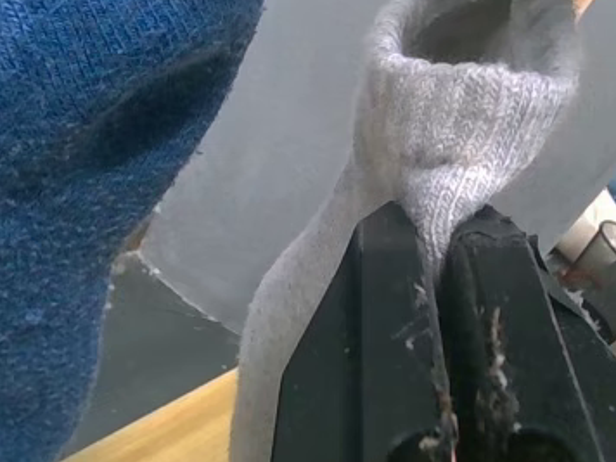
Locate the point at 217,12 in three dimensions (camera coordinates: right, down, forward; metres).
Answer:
(-0.014, -0.032, 0.102)

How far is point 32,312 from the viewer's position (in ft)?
0.44

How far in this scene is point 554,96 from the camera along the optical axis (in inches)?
3.16

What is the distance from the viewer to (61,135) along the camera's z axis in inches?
4.14

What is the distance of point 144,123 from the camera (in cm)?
11.9

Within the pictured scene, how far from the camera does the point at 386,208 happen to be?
0.275 feet

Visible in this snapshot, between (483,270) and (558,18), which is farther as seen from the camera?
(558,18)

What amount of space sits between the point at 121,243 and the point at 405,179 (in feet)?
0.25

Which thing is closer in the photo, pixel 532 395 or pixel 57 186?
pixel 532 395

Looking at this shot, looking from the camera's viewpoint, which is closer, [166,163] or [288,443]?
[288,443]

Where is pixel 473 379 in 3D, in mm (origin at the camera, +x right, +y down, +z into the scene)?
(16, 14, 65)

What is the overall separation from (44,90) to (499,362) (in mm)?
71

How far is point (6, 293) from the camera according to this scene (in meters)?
0.13

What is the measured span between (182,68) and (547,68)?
56 millimetres

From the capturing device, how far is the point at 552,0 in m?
0.09

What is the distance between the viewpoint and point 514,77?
7.8cm

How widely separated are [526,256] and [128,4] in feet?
0.21
